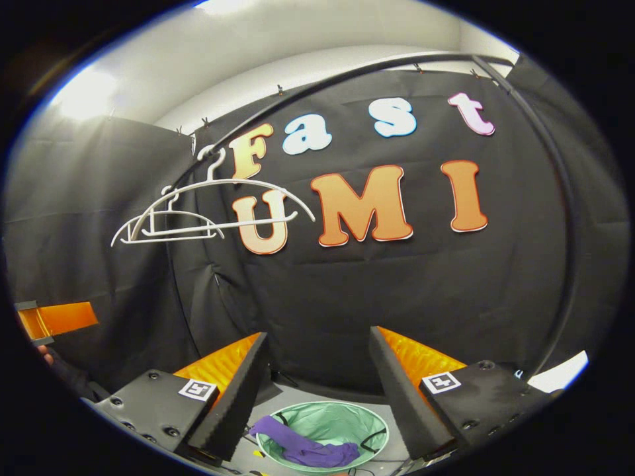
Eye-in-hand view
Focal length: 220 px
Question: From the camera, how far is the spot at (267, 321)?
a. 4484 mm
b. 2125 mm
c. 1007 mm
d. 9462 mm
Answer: c.

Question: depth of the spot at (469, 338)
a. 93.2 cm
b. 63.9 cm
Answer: b.

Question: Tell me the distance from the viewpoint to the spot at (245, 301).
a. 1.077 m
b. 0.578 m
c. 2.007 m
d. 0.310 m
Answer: a.

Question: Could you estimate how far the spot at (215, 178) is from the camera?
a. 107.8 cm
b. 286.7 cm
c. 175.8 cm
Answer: a.

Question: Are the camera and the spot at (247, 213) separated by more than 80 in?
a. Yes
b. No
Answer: b.

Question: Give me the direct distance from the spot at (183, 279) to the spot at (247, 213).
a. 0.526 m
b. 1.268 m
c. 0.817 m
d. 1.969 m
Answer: a.

